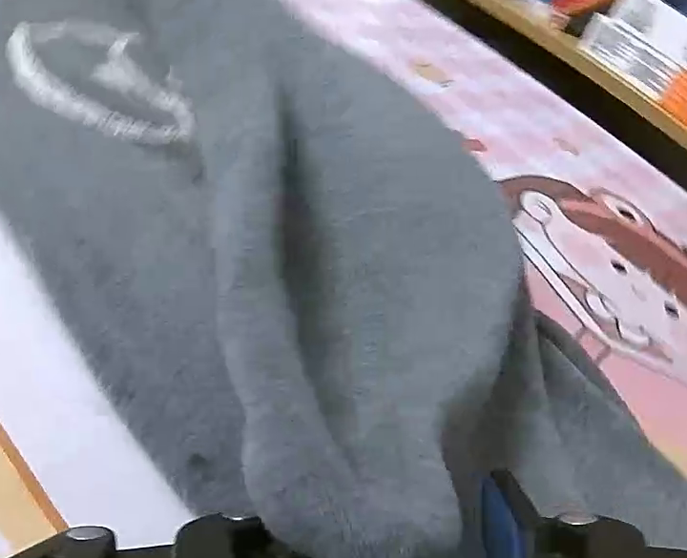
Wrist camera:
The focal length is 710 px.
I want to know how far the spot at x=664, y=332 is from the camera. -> From the viewpoint of this photo, the spot at x=664, y=332 is 32.4 centimeters away.
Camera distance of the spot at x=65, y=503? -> Along the camera's viewing axis, the spot at x=65, y=503 is 15.1 centimeters out.
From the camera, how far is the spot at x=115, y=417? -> From where the picture was taken, the spot at x=115, y=417 is about 17.6 centimeters away.
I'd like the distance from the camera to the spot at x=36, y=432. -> The spot at x=36, y=432 sits 16.3 centimeters from the camera.
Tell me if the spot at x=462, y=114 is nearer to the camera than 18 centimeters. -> No
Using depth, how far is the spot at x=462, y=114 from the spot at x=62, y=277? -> Measured in 3D, the distance from the spot at x=462, y=114 to the spot at x=62, y=277 is 30.9 centimeters.
